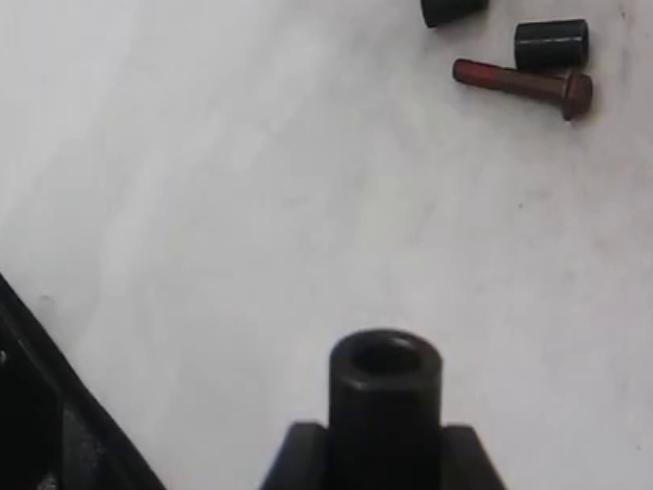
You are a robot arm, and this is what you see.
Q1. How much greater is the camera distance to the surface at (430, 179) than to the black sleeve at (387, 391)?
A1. around 25.9 cm

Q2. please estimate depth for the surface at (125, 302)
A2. around 44.8 cm

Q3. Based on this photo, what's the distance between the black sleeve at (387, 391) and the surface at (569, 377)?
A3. around 22.7 cm

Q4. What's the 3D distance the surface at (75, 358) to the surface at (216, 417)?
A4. around 10.3 cm

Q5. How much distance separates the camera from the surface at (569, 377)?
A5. around 30.5 cm

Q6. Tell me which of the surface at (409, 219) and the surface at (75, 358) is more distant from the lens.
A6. the surface at (75, 358)

